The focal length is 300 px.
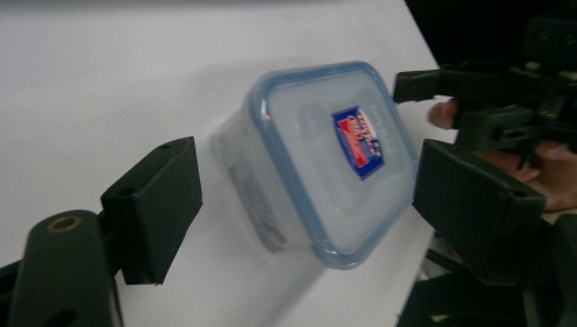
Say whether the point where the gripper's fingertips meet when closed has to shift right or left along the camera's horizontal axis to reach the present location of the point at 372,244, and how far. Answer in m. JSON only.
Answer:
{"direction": "right", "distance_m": 0.033}

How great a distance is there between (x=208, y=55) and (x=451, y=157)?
0.139m

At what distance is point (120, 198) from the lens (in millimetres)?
67

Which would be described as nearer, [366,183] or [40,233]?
[40,233]

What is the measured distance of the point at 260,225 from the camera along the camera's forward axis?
149mm

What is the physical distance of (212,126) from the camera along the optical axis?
158 mm

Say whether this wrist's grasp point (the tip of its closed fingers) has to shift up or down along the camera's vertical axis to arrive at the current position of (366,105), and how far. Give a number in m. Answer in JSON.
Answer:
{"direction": "up", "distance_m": 0.029}

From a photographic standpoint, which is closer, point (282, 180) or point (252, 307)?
point (282, 180)

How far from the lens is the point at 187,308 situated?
0.122 metres

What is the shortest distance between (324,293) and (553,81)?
21.2 cm

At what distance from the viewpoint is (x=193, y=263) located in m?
0.129

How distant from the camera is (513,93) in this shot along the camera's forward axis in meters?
0.220

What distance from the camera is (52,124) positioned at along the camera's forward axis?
0.109 meters

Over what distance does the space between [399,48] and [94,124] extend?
39.2 centimetres

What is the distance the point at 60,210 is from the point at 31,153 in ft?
0.073

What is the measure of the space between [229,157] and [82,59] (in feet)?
0.246

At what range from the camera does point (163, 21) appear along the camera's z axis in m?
0.156

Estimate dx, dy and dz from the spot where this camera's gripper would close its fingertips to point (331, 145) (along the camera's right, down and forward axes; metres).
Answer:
(0.015, -0.004, 0.028)

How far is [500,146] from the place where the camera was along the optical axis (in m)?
0.170

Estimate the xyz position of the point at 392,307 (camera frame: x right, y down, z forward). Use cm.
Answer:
(7.7, 10.7, 21.9)

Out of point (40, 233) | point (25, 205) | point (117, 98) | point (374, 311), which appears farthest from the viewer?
point (374, 311)

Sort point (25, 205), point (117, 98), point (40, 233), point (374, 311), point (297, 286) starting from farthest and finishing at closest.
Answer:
point (374, 311) > point (297, 286) > point (117, 98) > point (25, 205) > point (40, 233)

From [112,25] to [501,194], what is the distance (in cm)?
16.5

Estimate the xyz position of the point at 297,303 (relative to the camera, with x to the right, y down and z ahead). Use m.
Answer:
(0.005, 0.076, 0.160)

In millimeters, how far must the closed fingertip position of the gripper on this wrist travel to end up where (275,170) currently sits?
14

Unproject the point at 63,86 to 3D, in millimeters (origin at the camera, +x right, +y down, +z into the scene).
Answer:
(-89, -30, 116)

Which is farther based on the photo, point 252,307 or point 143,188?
point 252,307
